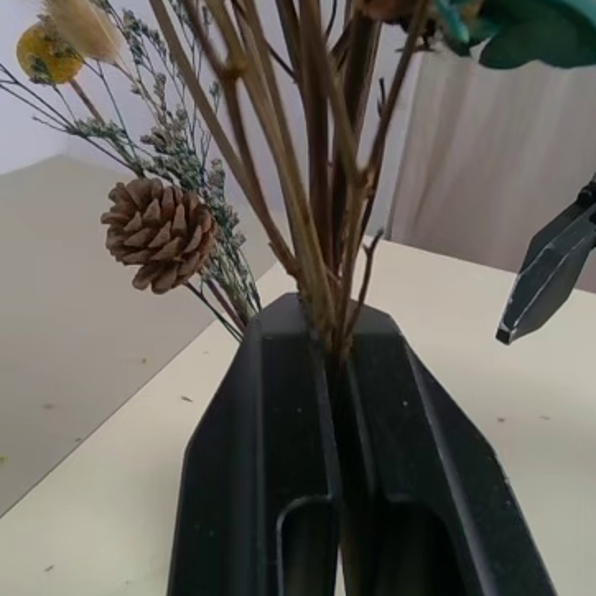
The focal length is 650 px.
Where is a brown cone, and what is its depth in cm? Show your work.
Position in the image: (160, 228)
Edge pixels: (126, 184), (191, 276)
Apparent span = sqrt((191 - 126)**2 + (276 - 184)**2) = 113 px
Real span ~ 3.6 cm
Distance from the camera = focal length * real span / apparent span = 650 * 3.6 / 113 = 20.7 cm
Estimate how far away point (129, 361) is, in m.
0.491
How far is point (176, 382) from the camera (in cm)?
47.4
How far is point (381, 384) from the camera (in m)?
0.071
